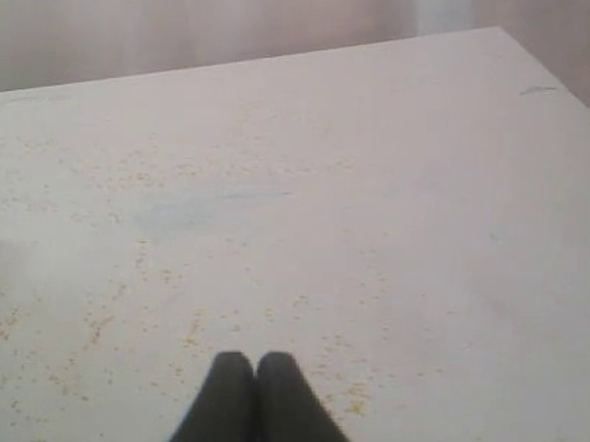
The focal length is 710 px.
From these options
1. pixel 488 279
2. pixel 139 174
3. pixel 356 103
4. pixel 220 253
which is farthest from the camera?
pixel 356 103

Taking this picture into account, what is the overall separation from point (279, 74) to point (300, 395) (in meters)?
0.59

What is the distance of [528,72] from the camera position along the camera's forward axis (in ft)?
2.03

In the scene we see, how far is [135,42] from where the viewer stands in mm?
741

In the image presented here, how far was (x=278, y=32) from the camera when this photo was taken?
75.5 centimetres

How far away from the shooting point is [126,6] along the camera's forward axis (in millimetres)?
721

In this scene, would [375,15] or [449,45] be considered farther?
[375,15]

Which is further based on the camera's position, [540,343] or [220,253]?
[220,253]

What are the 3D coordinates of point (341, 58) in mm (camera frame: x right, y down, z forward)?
(44, -154, 681)

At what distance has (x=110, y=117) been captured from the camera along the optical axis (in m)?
0.61

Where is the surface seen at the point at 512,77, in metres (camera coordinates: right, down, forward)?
(0.181, -0.121, 0.617)

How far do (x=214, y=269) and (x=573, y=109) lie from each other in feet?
1.02

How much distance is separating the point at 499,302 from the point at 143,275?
0.654 ft

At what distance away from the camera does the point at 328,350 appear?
0.36m

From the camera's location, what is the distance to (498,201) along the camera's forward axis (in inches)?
18.07

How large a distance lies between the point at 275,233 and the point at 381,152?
0.12 metres

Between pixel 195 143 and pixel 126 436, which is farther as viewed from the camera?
pixel 195 143

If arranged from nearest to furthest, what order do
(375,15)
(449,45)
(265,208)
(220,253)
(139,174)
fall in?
(220,253)
(265,208)
(139,174)
(449,45)
(375,15)

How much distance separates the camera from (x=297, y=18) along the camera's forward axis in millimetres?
749

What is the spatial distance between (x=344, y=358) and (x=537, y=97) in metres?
0.33

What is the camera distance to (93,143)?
57.4cm

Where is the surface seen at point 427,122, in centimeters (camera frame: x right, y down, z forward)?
(10.1, -7.6, 55.9)

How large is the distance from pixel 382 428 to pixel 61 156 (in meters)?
0.36
